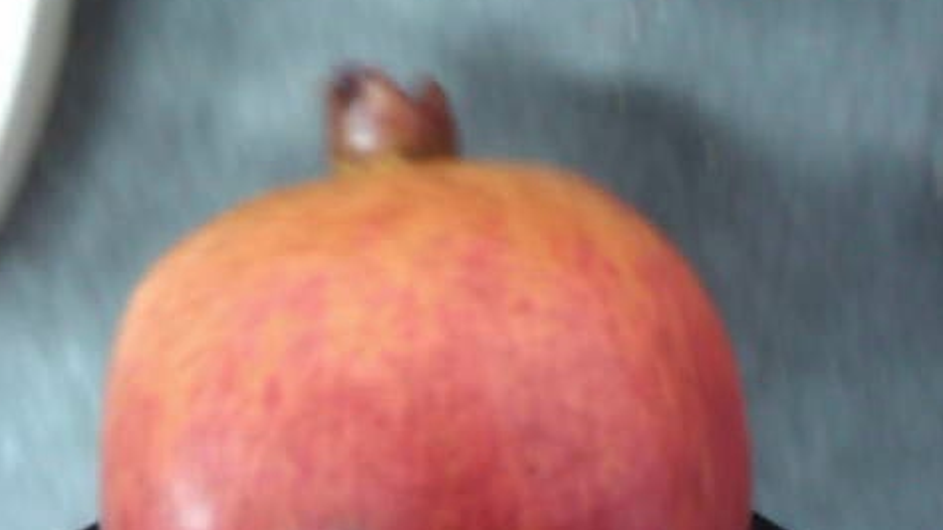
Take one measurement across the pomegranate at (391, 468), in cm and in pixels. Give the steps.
Actual span ≈ 6.6 cm
Edges: (104, 468), (749, 468)
Span in pixels = 749 − 104 = 645 px
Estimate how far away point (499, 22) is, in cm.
14.5
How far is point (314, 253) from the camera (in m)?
0.086
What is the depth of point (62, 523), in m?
0.175
